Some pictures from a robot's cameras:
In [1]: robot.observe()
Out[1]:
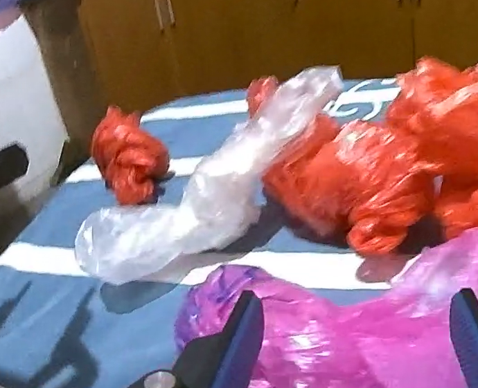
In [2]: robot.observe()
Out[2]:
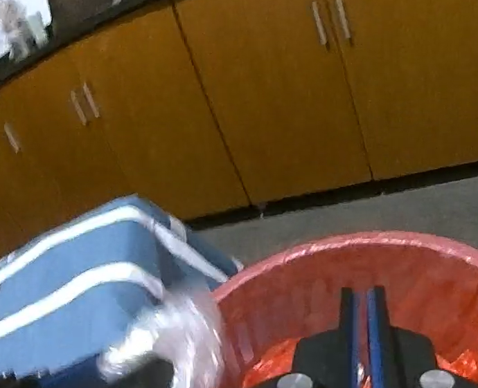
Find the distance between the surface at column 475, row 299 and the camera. 0.269m
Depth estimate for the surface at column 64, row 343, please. 0.369m
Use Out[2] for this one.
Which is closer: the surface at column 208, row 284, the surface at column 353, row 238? the surface at column 353, row 238
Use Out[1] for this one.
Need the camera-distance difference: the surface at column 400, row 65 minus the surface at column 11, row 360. 0.917m
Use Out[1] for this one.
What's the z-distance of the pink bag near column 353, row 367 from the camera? 0.137m
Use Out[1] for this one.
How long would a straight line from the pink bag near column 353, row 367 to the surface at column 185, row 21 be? 1.500m
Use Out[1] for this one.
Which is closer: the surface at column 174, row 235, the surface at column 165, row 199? the surface at column 174, row 235
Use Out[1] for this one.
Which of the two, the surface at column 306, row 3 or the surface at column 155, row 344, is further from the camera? the surface at column 306, row 3
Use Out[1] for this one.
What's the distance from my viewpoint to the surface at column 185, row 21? 1.451m
